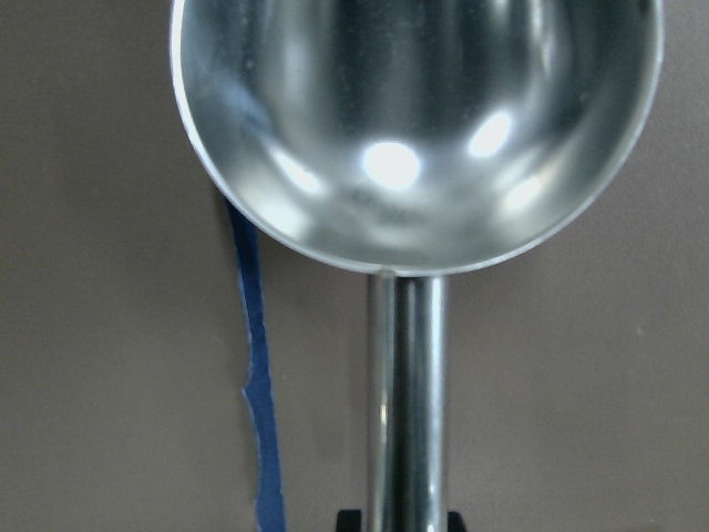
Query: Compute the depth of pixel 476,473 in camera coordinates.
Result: Roughly 174 millimetres.
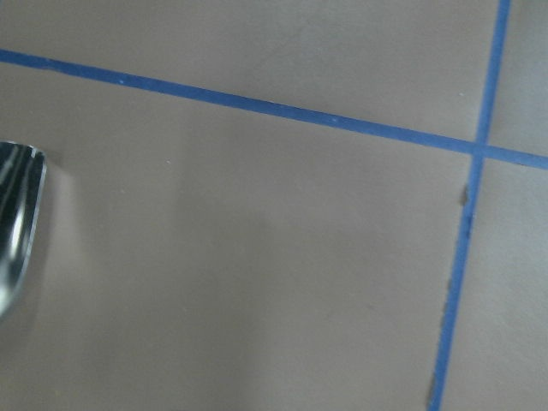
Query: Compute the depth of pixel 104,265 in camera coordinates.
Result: Roughly 302 millimetres.
